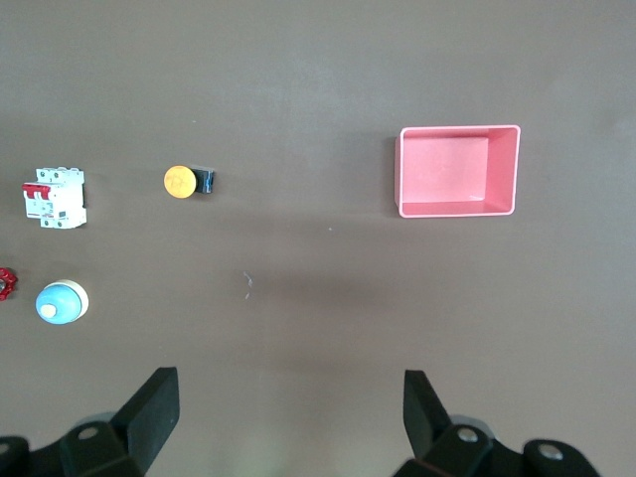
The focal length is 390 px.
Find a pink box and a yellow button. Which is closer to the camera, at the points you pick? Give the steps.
Pink box: at (457, 171), depth ≈ 53.9 cm
Yellow button: at (182, 182), depth ≈ 46.3 cm
Comparison: 46.3 < 53.9
Closer: yellow button
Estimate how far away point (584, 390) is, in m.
0.615
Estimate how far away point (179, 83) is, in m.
0.513
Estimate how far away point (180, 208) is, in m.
0.550
